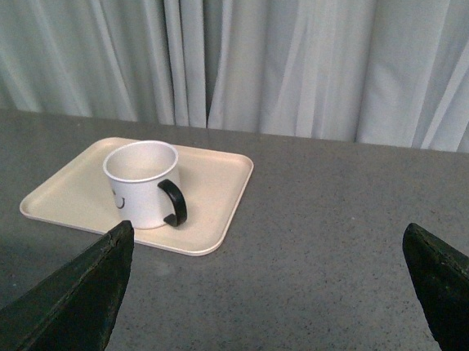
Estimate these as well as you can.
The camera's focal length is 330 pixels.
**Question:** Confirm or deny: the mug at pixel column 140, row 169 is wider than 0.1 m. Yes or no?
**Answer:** No.

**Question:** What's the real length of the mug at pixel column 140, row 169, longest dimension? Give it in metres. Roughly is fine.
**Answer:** It comes to about 0.12 m.

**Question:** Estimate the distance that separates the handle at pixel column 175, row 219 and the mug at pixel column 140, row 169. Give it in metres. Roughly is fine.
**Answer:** Around 0.10 m, point to point.

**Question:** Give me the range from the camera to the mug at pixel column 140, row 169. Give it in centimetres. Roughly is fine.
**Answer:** Depth: 48 cm.

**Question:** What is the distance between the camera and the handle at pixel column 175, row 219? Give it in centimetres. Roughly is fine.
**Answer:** Approximately 43 cm.

